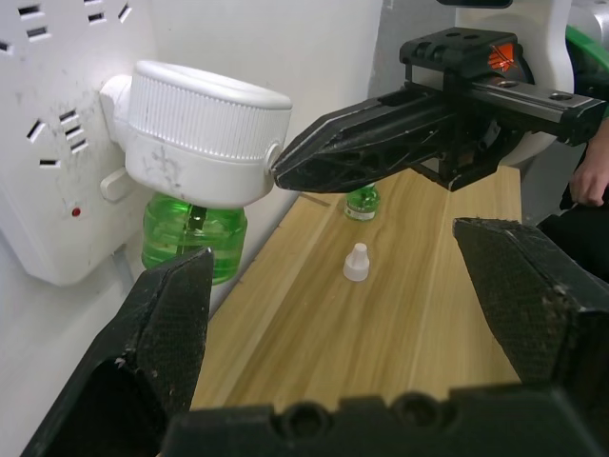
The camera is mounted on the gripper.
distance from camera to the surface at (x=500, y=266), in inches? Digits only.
3.2

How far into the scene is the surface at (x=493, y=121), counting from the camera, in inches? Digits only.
5.6

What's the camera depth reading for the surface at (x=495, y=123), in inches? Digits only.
5.6

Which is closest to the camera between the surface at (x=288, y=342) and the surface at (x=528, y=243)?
surface at (x=528, y=243)

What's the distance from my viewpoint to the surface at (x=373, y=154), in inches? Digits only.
5.2

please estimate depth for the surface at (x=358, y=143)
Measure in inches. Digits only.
5.0

